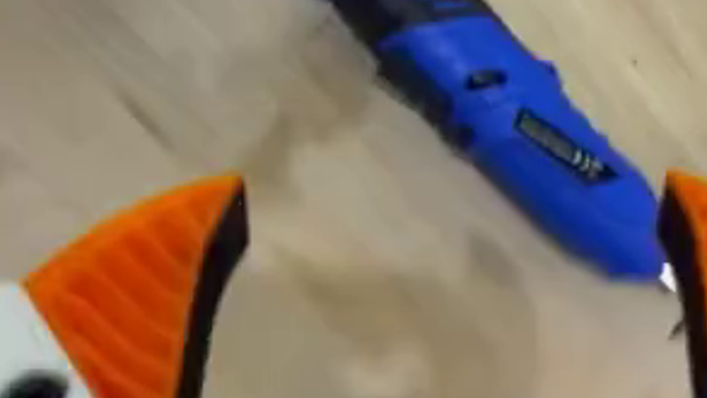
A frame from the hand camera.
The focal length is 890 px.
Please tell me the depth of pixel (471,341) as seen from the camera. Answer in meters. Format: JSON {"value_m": 0.388}
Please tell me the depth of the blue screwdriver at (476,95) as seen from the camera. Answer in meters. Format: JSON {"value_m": 0.350}
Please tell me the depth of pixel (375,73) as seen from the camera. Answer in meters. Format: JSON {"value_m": 0.379}
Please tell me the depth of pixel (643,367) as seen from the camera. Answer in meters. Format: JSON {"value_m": 0.411}
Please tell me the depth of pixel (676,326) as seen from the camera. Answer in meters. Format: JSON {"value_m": 0.416}
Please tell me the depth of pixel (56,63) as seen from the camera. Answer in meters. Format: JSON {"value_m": 0.345}
